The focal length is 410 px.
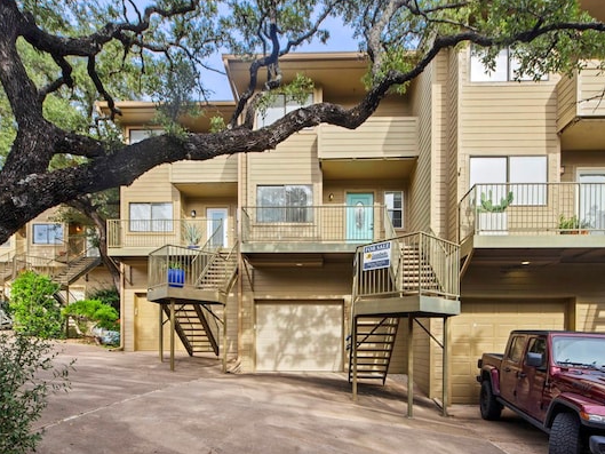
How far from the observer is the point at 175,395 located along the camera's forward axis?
774cm

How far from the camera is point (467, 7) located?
8.67 metres

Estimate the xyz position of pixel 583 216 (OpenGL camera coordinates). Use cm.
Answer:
(667, 24, -950)

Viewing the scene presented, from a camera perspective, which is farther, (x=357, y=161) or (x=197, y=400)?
(x=357, y=161)

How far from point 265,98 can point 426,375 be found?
779 cm

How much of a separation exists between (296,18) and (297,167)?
5012 millimetres

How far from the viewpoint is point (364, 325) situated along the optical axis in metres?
11.3

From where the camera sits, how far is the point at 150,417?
615 cm

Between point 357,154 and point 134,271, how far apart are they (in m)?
9.68

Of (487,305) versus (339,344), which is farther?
(339,344)

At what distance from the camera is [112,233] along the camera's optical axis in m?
15.6

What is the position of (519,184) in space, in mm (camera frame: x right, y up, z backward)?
(4914, 954, -9122)

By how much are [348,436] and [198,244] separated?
10.6 m

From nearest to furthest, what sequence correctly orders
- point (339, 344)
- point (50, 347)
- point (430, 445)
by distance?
point (50, 347) → point (430, 445) → point (339, 344)

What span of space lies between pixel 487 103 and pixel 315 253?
232 inches

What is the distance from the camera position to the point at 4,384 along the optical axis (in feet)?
12.8

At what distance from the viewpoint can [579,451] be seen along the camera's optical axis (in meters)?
4.67

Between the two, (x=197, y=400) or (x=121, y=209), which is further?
(x=121, y=209)

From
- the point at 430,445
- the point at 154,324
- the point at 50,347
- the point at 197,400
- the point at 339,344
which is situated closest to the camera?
the point at 50,347

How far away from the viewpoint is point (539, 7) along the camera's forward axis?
6779mm

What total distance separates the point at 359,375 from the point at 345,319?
1761mm

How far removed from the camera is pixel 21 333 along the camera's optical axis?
14.1ft

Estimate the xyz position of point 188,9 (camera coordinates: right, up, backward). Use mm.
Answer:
(-2290, 4364, -8412)
